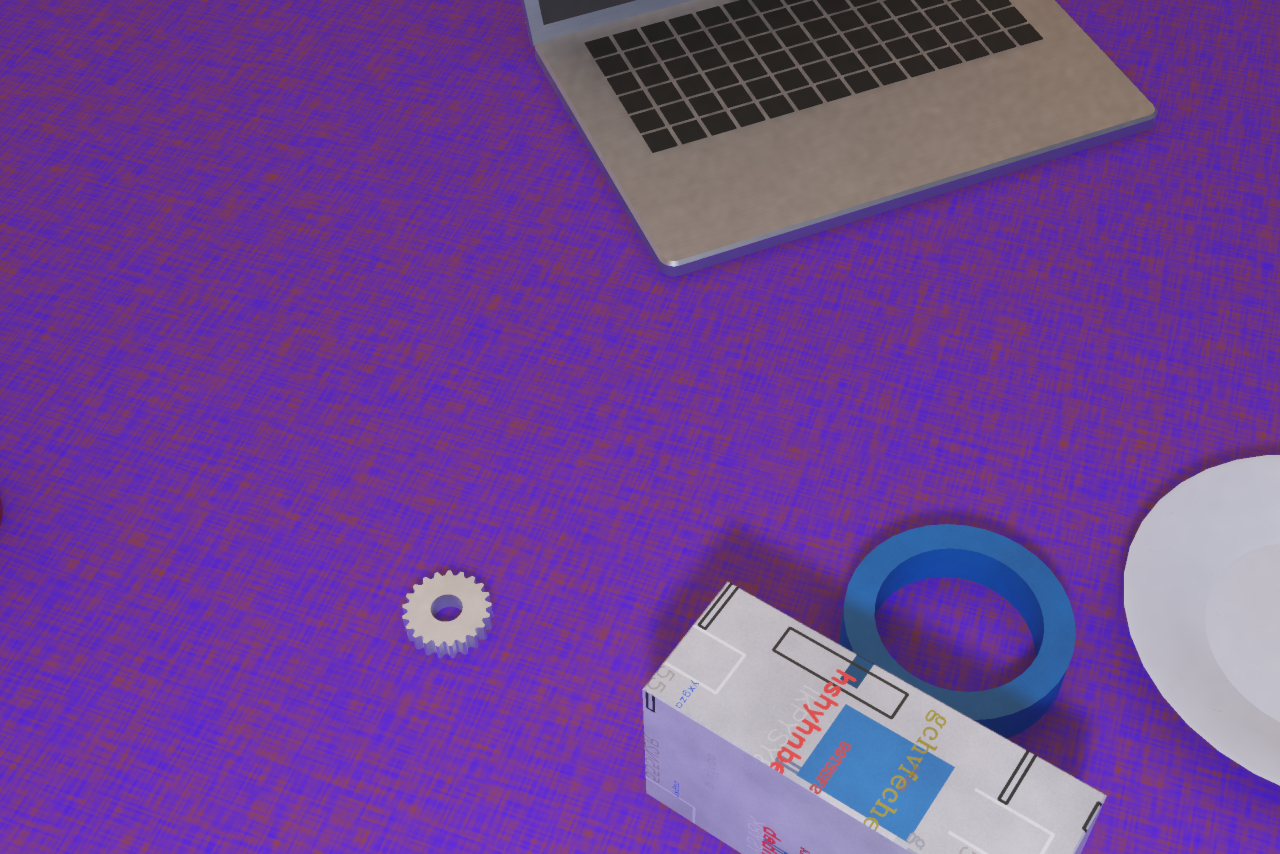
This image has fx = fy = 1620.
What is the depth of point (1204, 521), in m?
0.779
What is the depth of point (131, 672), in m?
0.753
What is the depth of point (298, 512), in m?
0.809
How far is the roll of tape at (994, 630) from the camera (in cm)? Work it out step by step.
Actual size ≈ 10.3 cm
Edges: (865, 558), (1065, 671)
Size in the image = sqrt((1065 - 865)^2 + (671 - 558)^2) = 230 px
Distance = focal length * actual size / size in the image = 1620 * 10.3 / 230 = 72.5 cm
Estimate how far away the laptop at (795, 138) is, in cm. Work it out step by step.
Actual size ≈ 31.8 cm
Edges: (583, 138), (1119, 138)
Size in the image = 1119 - 583 = 536 px
Distance = focal length * actual size / size in the image = 1620 * 31.8 / 536 = 96.1 cm
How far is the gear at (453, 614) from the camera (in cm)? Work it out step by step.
Actual size ≈ 4.1 cm
Edges: (404, 614), (492, 614)
Size in the image = 492 - 404 = 88 px
Distance = focal length * actual size / size in the image = 1620 * 4.1 / 88 = 75.5 cm
